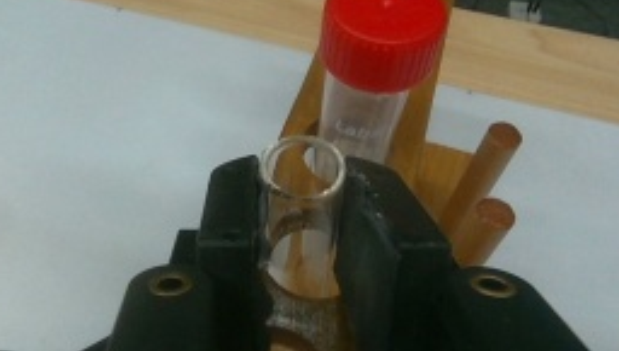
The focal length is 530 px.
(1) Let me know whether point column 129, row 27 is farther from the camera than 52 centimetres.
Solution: Nope.
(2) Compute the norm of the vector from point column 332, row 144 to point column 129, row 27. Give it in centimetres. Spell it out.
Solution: Twenty-three centimetres.
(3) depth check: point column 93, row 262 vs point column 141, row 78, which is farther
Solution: Point column 141, row 78.
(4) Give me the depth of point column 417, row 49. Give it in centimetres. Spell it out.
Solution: Nine centimetres.
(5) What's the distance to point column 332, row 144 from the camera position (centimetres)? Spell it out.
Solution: Ten centimetres.
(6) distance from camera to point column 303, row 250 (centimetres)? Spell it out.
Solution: Nine centimetres.
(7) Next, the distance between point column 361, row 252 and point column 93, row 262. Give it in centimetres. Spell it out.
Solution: Fifteen centimetres.
